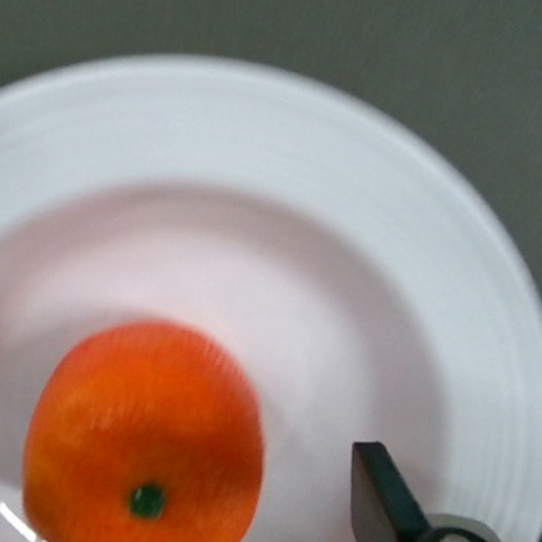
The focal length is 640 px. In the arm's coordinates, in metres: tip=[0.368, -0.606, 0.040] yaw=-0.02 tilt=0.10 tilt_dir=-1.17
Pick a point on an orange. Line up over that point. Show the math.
Orange: at (148, 456)
Spot straight below the gripper: (168, 485)
Offset right in the image ≈ -0.004 m
Offset up in the image ≈ 0.014 m
Image right, in the arm's axes = (cos(yaw), sin(yaw)) = (cos(-0.02), sin(-0.02)) = (1.000, -0.020)
Image up, in the arm's axes = (-sin(yaw), cos(yaw)) = (0.020, 1.000)
Move = offset right × image right + offset up × image up = -0.004 × (1.000, -0.020) + 0.014 × (0.020, 1.000) = (-0.004, 0.014) m
Target = tip + move = (0.368, -0.606) + (-0.004, 0.014) = (0.364, -0.592) m
Distance to move = √((-0.004)² + 0.014²) = 0.015 m
Lined up already (within 0.02 m)? 0.015 < 0.02, so yes
